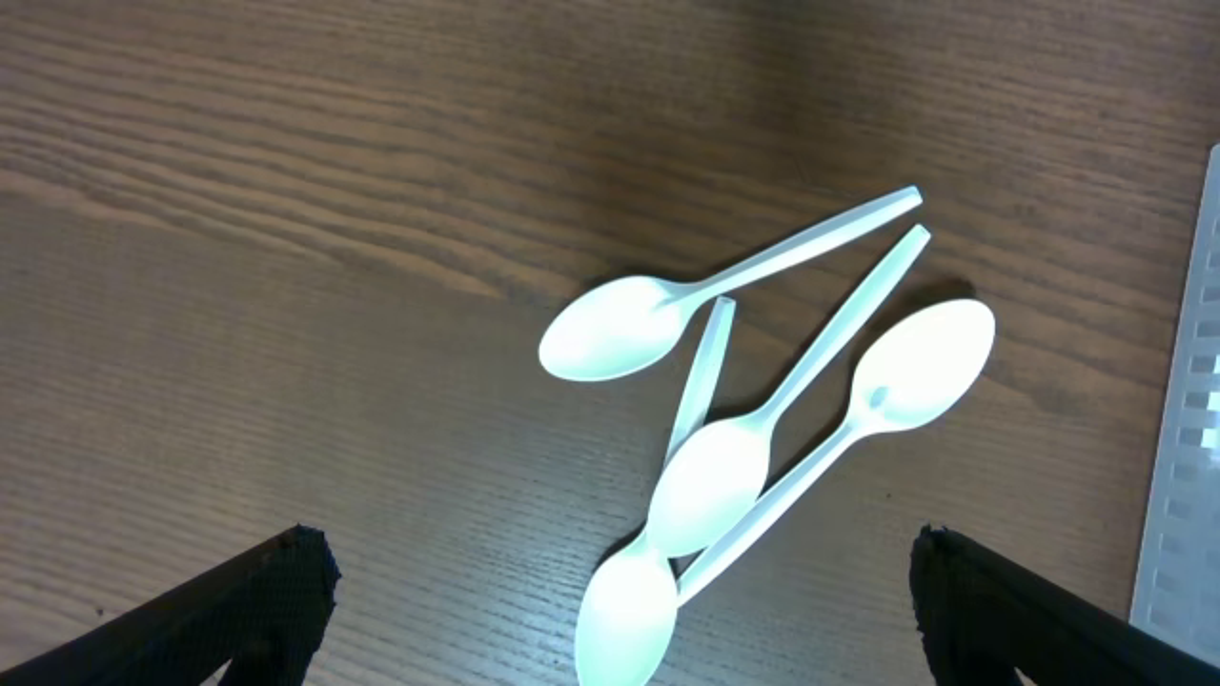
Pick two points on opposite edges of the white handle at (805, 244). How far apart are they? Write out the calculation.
True span ≈ 10.4 cm
Edge pixels: (687, 296), (919, 195)
Span in the image = √((919 - 687)² + (296 - 195)²) = 253 px
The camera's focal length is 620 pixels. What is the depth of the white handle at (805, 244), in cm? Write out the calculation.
Depth = focal length · true span / span in the image = 620 · 10.4 / 253 = 25.5 cm
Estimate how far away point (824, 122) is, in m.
0.257
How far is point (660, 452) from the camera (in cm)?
25.6
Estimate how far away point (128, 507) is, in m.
0.272
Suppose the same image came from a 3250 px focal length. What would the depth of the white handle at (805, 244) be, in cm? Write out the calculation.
Depth = focal length · true span / span in the image = 3250 · 10.4 / 253 = 133.6 cm
